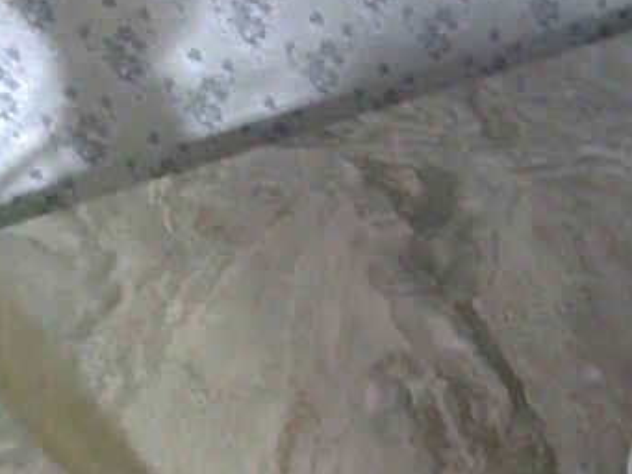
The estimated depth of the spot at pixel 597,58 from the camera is 690 mm.
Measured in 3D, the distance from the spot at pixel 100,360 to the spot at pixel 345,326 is 161 mm.
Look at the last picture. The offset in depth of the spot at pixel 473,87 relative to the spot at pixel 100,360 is 227 mm.
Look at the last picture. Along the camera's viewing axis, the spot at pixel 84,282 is 534 mm out.
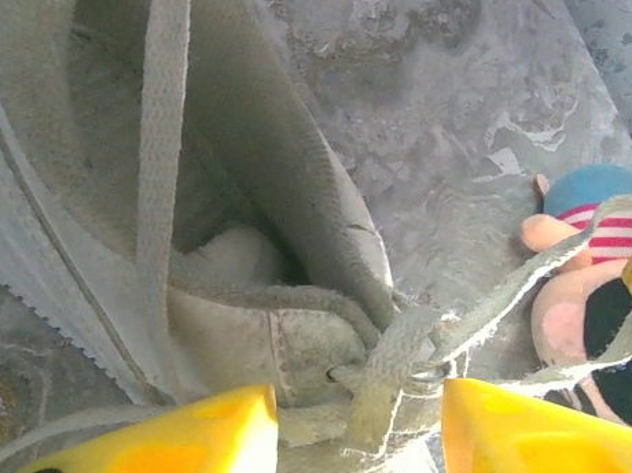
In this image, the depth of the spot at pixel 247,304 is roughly 107 mm.
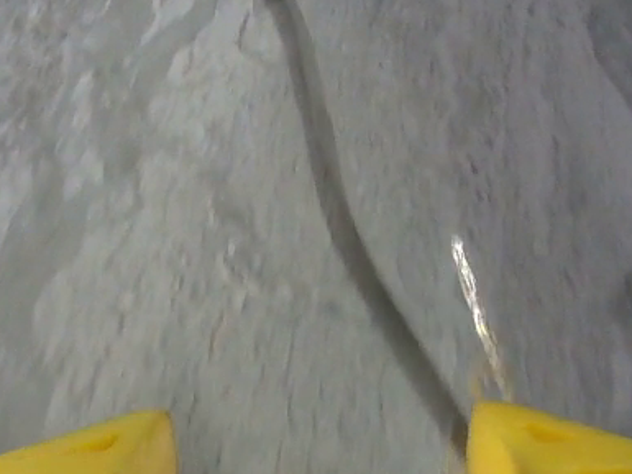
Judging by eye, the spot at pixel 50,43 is 160 mm from the camera.
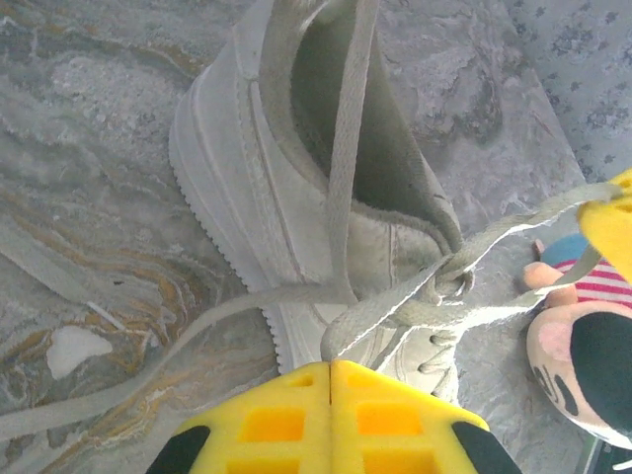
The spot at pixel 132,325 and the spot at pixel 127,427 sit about 40 mm from each other.
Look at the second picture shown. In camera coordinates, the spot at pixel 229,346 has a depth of 108 mm.
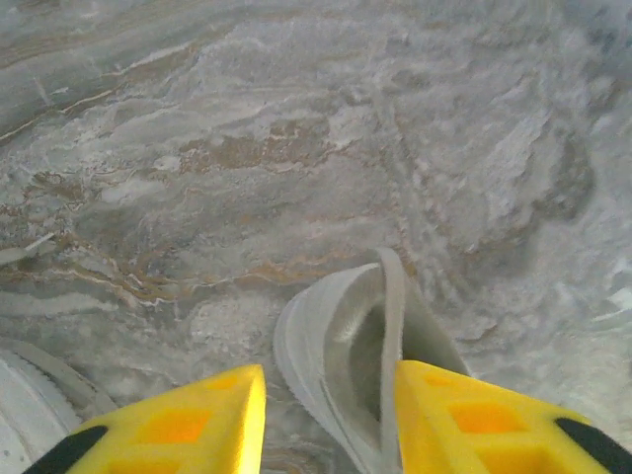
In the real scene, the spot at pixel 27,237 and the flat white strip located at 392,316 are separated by 223 mm, point to point.
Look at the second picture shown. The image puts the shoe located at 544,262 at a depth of 125 mm.
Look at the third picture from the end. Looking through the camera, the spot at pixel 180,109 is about 163 mm away.
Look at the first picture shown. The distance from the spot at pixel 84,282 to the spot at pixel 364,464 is 277 mm.
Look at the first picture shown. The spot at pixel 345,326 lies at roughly 448 mm from the camera.
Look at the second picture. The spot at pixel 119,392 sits 183 mm from the camera.
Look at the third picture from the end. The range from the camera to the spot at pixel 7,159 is 149 mm.
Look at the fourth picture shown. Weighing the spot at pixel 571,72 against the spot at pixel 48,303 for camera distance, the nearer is the spot at pixel 48,303.
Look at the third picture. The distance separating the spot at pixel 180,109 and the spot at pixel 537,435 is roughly 117 mm.
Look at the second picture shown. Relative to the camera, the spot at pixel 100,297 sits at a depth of 113 mm.
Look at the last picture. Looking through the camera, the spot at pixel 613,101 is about 431 mm away.
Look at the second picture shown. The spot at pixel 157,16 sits 90 mm from the camera.
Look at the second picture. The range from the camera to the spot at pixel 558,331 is 277 mm.
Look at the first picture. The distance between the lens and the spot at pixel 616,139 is 573 mm.
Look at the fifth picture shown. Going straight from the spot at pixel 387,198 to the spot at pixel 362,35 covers 165 mm.
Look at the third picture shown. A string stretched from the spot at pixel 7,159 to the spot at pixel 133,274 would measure 41 mm.
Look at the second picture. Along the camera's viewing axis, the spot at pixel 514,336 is 324 mm out.
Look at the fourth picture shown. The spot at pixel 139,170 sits 181 mm from the camera.
